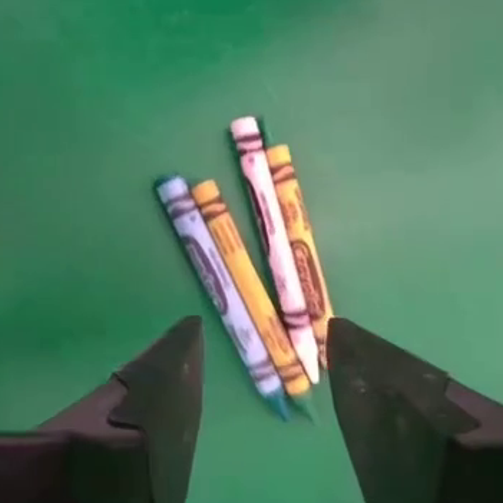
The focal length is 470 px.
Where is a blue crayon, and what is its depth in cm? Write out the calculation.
Location: (174, 195)
Edges: (166, 177), (287, 419)
Size in pixels = √((287 − 166)² + (419 − 177)²) = 271 px
Real size ≈ 9.2 cm
Distance = focal length × real size / size in pixels = 470 × 9.2 / 271 = 16.0 cm
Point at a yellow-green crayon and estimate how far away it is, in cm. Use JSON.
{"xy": [207, 194], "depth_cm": 14.8}
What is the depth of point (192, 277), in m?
0.15
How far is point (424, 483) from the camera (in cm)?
6.4
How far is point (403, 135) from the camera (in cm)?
17.2
